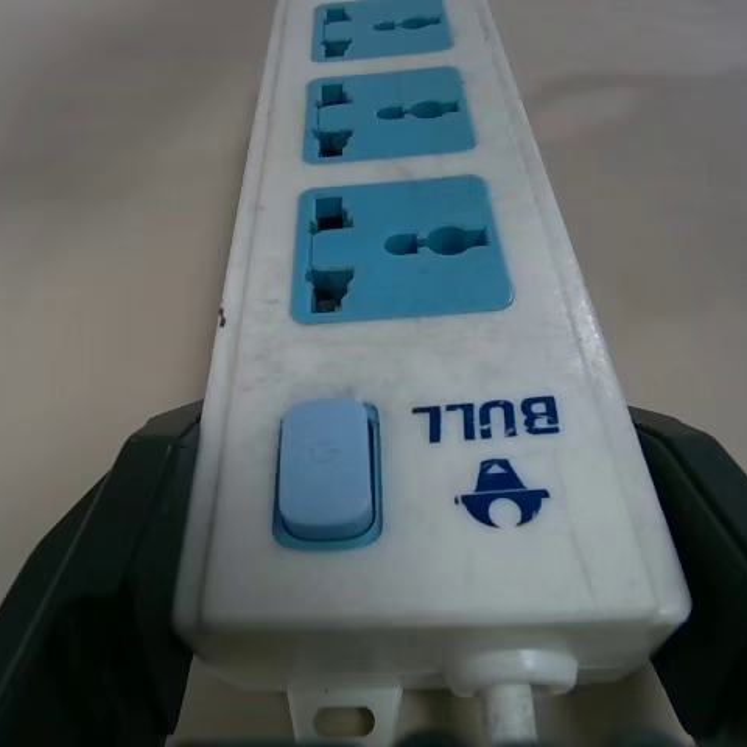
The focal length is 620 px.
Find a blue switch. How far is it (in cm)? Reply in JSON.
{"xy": [327, 509], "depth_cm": 6.8}
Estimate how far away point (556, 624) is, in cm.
6.3
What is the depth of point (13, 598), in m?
0.06
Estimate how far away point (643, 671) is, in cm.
8.7
